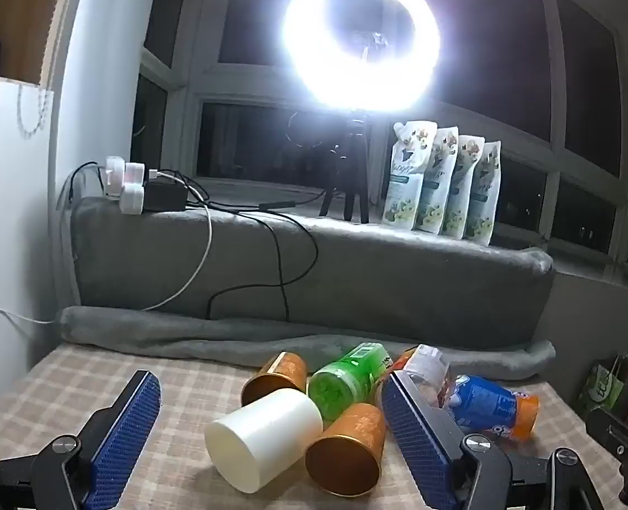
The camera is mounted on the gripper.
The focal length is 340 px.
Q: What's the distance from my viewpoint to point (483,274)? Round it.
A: 51 cm
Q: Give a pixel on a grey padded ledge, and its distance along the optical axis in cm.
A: (333,258), 48 cm
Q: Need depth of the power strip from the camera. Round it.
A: 44 cm
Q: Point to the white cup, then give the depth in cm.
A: (264,440), 25 cm
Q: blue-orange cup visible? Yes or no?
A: yes
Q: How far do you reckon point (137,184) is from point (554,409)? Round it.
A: 73 cm
